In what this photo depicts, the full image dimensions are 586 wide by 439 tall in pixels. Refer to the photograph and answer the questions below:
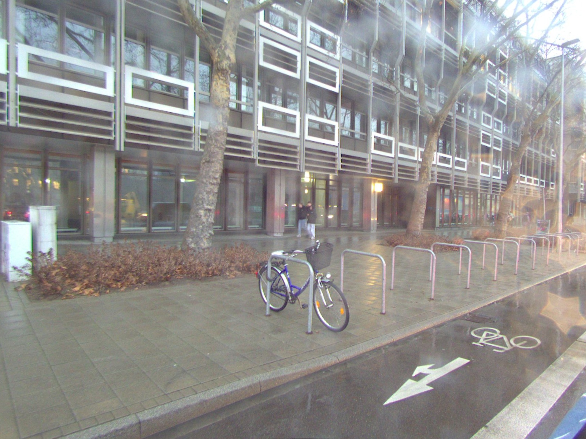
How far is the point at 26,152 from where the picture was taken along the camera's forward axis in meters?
13.0

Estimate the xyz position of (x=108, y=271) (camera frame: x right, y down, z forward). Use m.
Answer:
(-3.12, 0.86, 6.28)

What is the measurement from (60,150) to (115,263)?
29.7 ft

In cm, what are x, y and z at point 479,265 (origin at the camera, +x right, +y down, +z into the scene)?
(538, 128, 1033)

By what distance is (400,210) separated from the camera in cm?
2878

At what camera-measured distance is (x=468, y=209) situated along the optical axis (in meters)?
32.1

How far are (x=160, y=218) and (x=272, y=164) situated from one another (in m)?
15.4

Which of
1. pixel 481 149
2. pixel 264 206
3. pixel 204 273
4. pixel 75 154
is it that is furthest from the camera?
pixel 481 149

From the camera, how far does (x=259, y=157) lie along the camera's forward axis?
14.4 meters

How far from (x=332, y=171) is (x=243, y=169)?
479 centimetres

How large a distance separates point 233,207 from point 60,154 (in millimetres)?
8317

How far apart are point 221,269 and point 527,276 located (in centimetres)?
758

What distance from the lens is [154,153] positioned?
13921mm

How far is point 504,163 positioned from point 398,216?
50.5 feet

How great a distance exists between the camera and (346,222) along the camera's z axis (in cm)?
2857

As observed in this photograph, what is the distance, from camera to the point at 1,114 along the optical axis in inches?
395

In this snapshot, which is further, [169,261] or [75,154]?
[75,154]

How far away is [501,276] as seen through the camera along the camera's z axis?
341 inches

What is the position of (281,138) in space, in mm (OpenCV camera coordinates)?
(-477, -3265, 15161)

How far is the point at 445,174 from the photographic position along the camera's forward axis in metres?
24.8

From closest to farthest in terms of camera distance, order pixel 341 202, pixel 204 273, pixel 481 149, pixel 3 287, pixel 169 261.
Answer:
pixel 3 287 < pixel 204 273 < pixel 169 261 < pixel 341 202 < pixel 481 149

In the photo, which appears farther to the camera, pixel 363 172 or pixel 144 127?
pixel 363 172

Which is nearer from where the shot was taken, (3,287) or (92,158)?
(3,287)
